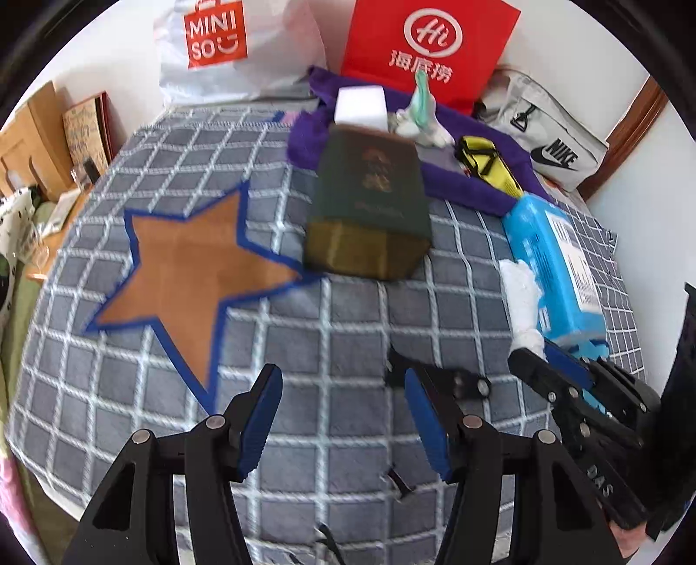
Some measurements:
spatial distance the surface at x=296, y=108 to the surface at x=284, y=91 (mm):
33
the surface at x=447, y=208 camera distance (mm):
257
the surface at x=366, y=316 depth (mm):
191
